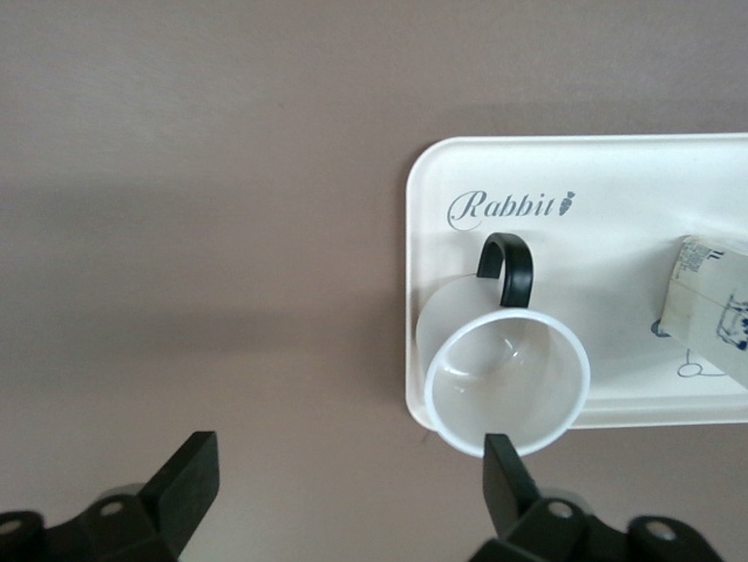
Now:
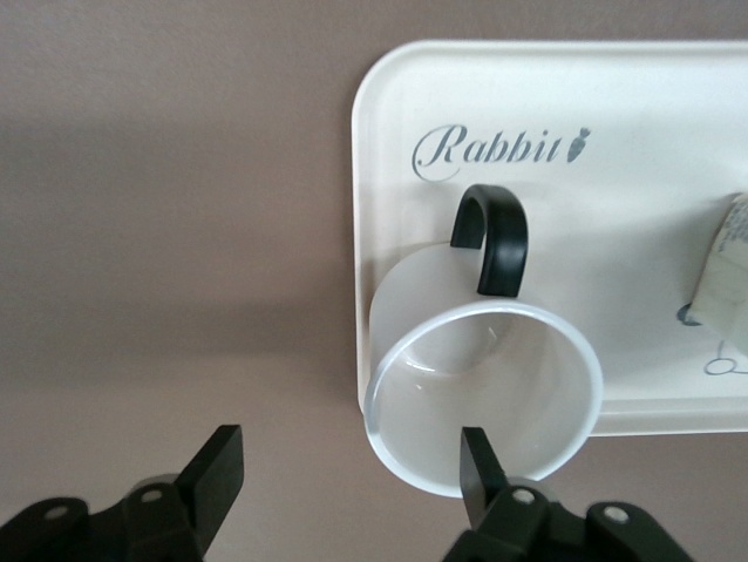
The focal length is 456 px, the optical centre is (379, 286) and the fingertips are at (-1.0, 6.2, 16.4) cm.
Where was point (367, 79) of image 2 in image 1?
[418, 161]
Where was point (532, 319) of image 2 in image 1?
[540, 323]
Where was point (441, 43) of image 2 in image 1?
[468, 138]
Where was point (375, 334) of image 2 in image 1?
[421, 343]
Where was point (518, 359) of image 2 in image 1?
[529, 361]
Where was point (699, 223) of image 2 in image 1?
[660, 258]
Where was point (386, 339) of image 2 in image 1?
[431, 346]
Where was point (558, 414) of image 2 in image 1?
[559, 398]
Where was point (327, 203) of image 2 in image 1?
[385, 247]
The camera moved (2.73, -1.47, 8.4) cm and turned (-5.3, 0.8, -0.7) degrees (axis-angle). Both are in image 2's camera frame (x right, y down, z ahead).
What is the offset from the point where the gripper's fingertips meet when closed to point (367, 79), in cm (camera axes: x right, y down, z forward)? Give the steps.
Match in image 1: (418, 161)
Lens distortion: small
With the camera's turn undone = (418, 161) rotated by (5.3, -0.8, 0.7) degrees = (415, 115)
Disparity in x = 415 - 367 = 48 px
Pixels from centre = 415 - 379 = 36 px
Depth = (focal length × move right - pixels from centre × move ahead) / disparity = (456 × 2.73 - 36 × 8.4) / 48 = (1244.88 - 302.4) / 48 = 942.48 / 48 = 19.6 cm
Right of the camera = (x - centre x) × depth / focal length = (367 - 379) × 19.6 / 456 = -0.5 cm
Down from the camera = (y - centre y) × depth / focal length = (79 - 286) × 19.6 / 456 = -8.9 cm
From the fingertips = (right, down, depth) - fingertips = (-0.5, -8.9, 19.6) - (-1.0, 6.2, 16.4) = (0.5, -15.1, 3.2) cm
Is that point where the fingertips would close? no
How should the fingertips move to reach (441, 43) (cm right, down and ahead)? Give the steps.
Match in image 1: (468, 138)
Lens distortion: small
With the camera's turn undone = (468, 138) rotated by (5.3, -0.8, 0.7) degrees = (467, 91)
Disparity in y = 91 - 43 = 48 px
Pixels from centre = 91 - 286 = -195 px
Depth = (focal length × move down - pixels from centre × move ahead) / disparity = (456 × (-1.47) - (-195) × 8.4) / 48 = (-670.32 - (-1638)) / 48 = 967.68 / 48 = 20.2 cm
Right of the camera = (x - centre x) × depth / focal length = (441 - 379) × 20.2 / 456 = 2.7 cm
Down from the camera = (y - centre y) × depth / focal length = (43 - 286) × 20.2 / 456 = -10.8 cm
From the fingertips = (right, down, depth) - fingertips = (2.7, -10.8, 20.2) - (-1.0, 6.2, 16.4) = (3.7, -17.0, 3.8) cm
Is that point where the fingertips would close? no
